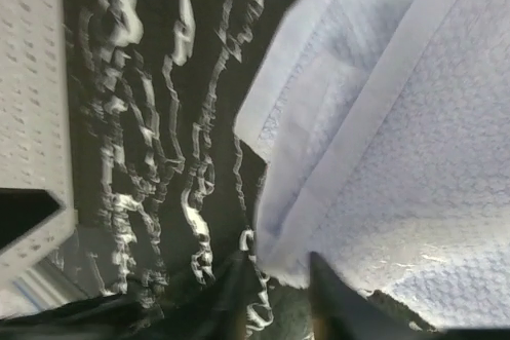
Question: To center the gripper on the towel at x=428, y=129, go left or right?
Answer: Right.

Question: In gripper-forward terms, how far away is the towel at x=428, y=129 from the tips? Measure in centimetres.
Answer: 4.9 centimeters.

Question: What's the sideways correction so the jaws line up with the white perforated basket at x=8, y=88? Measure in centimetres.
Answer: Left 23.4 centimeters.

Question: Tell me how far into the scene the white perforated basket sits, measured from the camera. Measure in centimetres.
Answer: 34.3 centimeters.

